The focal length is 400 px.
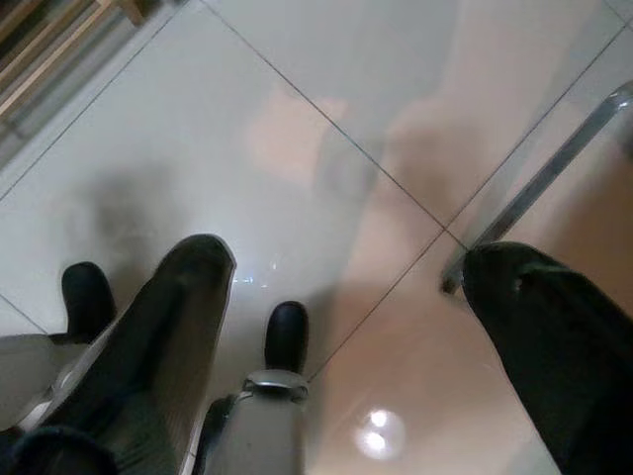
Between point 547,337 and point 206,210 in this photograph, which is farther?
point 206,210

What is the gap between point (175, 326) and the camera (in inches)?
2.60

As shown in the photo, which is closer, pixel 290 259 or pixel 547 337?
pixel 547 337

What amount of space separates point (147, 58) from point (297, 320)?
0.477m

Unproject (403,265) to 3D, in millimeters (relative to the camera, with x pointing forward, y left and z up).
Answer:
(668, -146, -56)

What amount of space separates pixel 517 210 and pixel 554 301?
655 millimetres

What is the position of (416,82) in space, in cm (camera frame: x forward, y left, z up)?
(66.0, -16.8, 24.8)

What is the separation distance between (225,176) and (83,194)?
0.225 m

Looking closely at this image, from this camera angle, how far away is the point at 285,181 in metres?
0.658

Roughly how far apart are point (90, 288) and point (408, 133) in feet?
1.791

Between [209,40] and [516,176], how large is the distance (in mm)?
550

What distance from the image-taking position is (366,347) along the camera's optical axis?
644mm

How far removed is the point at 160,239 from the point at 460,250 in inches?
18.99

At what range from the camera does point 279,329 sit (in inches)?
23.41

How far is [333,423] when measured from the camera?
0.640 meters

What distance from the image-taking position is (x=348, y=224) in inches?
26.10

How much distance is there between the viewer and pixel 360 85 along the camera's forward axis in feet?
2.162

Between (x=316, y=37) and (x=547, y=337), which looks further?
(x=316, y=37)

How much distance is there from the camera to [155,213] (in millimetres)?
643

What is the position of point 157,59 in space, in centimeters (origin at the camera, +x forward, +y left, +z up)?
(64.0, 25.3, 27.7)

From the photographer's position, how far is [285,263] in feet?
2.158
